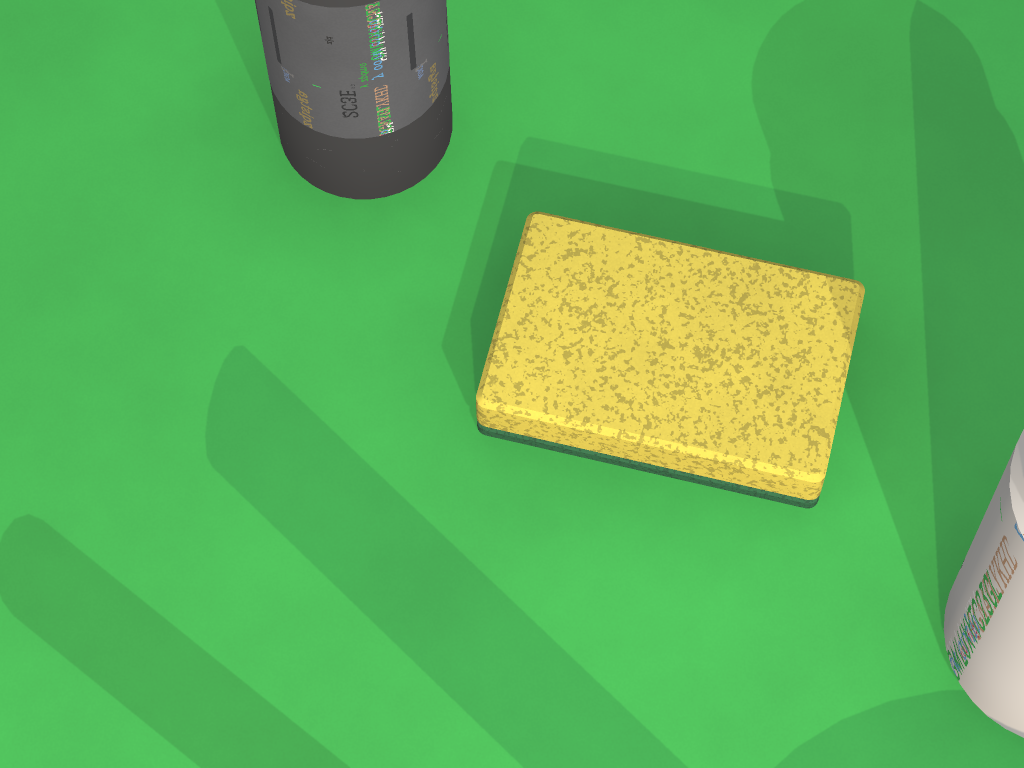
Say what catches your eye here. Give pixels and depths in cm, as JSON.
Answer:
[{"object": "sponge", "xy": [670, 359], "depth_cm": 76.8}]

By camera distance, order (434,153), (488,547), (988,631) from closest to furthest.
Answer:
(988,631) → (488,547) → (434,153)

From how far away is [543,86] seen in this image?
84.0 cm

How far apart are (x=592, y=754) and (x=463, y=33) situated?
0.27 m

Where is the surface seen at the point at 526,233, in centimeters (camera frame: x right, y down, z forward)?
(0.5, -4.9, 78.8)

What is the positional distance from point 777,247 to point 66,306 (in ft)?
0.78

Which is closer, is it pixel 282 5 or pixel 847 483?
pixel 282 5

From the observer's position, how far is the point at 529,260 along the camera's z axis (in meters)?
0.78

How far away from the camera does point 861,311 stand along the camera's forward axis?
80.2 cm

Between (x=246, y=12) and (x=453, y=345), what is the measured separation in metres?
0.15

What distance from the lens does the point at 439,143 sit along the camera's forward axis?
0.82m

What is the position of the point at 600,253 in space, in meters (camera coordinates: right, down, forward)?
(0.029, -0.042, 0.784)

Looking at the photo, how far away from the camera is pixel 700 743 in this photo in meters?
0.74

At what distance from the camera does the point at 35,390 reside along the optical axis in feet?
2.60

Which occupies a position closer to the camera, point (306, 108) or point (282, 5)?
point (282, 5)

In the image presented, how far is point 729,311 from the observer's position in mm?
775

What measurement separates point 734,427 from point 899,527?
63 mm

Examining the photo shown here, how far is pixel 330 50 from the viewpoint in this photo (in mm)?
739
